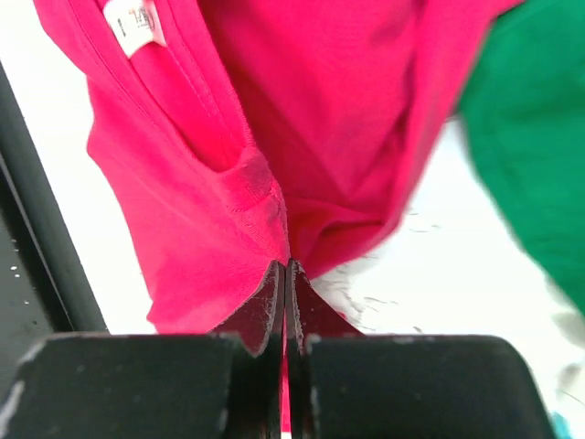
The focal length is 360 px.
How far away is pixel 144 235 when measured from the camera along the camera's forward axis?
0.720 ft

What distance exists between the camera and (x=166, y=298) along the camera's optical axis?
8.76 inches

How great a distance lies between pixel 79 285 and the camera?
25.2cm

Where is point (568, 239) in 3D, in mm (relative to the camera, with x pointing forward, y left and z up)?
(248, -194, -13)

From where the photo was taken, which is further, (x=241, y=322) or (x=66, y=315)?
(x=66, y=315)

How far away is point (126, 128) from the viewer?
0.19 meters

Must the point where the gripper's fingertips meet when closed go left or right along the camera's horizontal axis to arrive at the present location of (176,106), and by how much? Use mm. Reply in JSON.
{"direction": "left", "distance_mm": 52}

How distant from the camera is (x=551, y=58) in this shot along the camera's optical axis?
0.717ft

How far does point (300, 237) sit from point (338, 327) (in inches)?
5.75

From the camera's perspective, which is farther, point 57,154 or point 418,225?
point 418,225

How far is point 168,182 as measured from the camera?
19.2 centimetres

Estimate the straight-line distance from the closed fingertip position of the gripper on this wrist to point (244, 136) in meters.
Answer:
0.06

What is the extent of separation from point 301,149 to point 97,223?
0.14 metres

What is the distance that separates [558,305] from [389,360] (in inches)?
12.06

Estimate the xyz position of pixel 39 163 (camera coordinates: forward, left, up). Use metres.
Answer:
(0.229, 0.163, 0.037)

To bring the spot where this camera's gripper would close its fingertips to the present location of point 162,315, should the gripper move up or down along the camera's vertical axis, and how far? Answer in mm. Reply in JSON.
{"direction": "down", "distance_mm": 40}

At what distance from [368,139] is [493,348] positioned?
18.7cm

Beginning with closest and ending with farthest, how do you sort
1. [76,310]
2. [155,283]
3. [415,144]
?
[415,144], [155,283], [76,310]

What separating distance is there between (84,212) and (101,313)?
7.6 cm

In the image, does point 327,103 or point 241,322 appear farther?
point 327,103

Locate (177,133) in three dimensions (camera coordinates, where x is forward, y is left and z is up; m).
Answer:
(0.168, 0.053, 0.041)

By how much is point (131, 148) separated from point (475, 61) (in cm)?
21.3

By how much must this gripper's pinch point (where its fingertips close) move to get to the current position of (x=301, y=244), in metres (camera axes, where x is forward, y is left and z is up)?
(0.078, -0.008, 0.005)

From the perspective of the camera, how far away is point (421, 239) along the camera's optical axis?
0.858 ft

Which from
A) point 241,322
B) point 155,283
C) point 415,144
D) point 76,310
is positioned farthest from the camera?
point 76,310

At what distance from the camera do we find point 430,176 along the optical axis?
0.821 ft

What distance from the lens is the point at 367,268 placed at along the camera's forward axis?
0.26 metres
